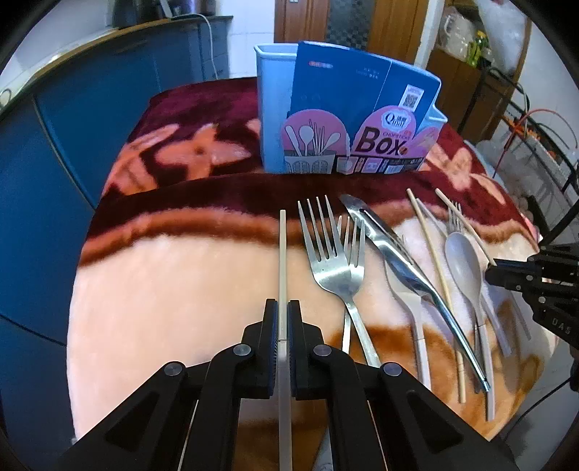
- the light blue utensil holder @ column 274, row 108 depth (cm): 14
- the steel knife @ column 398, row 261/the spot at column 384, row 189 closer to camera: steel knife @ column 398, row 261
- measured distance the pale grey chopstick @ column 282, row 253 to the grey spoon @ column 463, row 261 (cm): 15
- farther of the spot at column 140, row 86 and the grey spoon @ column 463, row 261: spot at column 140, row 86
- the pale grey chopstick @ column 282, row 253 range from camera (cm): 15
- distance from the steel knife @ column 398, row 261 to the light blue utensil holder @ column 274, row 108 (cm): 14
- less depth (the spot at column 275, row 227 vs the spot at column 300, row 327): spot at column 300, row 327
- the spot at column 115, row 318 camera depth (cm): 12
